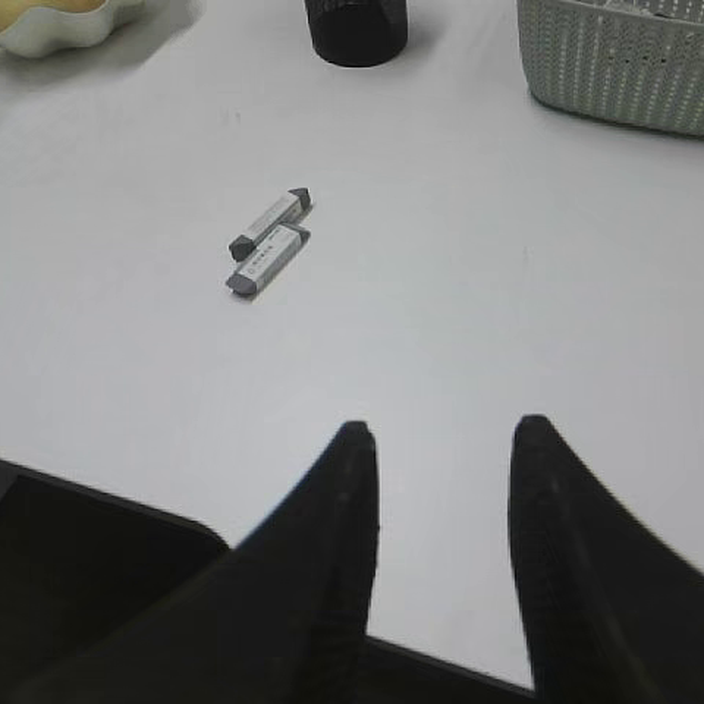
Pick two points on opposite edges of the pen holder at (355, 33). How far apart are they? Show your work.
True span ≈ 7.0 cm
Edge pixels: (311, 33), (407, 33)
Span in pixels = 407 - 311 = 96 px
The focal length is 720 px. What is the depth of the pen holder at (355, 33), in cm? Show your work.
Distance = focal length × true span / span in pixels = 720 × 7.0 / 96 = 52.5 cm
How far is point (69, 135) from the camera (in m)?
0.481
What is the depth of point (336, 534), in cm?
8.3
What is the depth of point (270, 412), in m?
0.359
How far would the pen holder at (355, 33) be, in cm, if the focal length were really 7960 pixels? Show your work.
Distance = focal length × true span / span in pixels = 7960 × 7.0 / 96 = 580.4 cm
